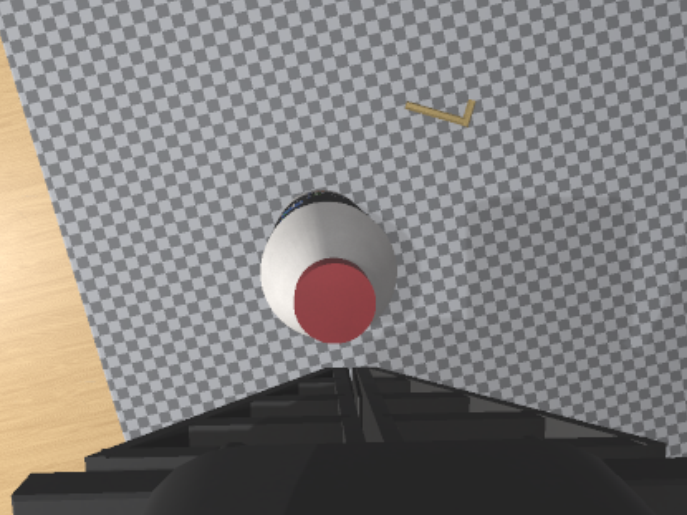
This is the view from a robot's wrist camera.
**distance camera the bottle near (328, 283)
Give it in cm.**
I'd say 21.6 centimeters.

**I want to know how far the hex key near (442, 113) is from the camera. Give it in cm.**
The hex key near (442, 113) sits about 39.8 centimeters away.

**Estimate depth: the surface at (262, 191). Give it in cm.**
Approximately 40.4 centimeters.

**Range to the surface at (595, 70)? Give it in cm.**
It's about 40.5 centimeters away.

